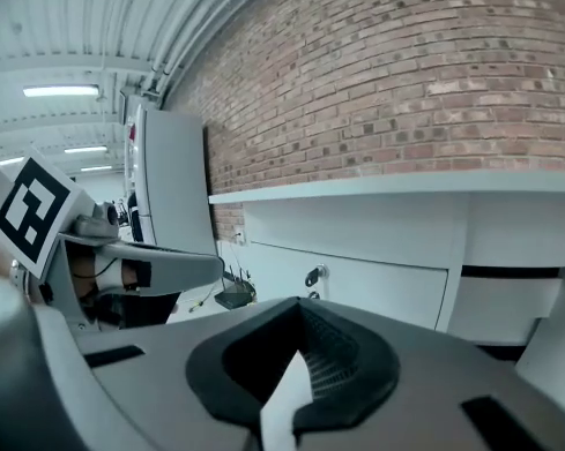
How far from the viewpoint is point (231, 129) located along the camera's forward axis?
46.47 inches

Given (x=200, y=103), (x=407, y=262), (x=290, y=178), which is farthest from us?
(x=200, y=103)

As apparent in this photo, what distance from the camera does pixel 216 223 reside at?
5.197 feet

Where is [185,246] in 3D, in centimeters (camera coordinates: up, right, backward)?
(-17.8, -80.4, -137.3)

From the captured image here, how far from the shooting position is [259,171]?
3.488ft

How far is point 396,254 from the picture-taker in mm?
158

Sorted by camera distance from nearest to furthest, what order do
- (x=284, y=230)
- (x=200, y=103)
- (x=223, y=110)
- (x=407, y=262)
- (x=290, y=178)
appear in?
(x=407, y=262) → (x=284, y=230) → (x=290, y=178) → (x=223, y=110) → (x=200, y=103)

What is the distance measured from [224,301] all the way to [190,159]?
114.5cm

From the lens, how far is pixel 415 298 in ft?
0.496

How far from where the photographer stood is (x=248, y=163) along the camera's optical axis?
111.9 centimetres

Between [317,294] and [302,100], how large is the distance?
0.896 metres

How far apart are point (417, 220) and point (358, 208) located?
0.062m

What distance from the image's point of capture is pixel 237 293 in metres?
1.249

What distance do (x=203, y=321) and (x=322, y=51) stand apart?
1.059m

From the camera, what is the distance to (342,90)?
60.6 cm

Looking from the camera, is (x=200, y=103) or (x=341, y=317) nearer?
(x=341, y=317)

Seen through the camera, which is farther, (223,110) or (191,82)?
(191,82)

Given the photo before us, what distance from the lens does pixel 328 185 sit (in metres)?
0.133

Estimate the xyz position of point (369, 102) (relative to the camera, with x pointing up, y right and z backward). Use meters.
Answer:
(0.497, 0.341, -0.550)

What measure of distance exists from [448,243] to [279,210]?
21.5 centimetres

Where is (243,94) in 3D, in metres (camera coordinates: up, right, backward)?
(0.912, -0.296, -1.028)

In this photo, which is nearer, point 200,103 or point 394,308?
point 394,308

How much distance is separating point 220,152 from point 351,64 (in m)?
1.142
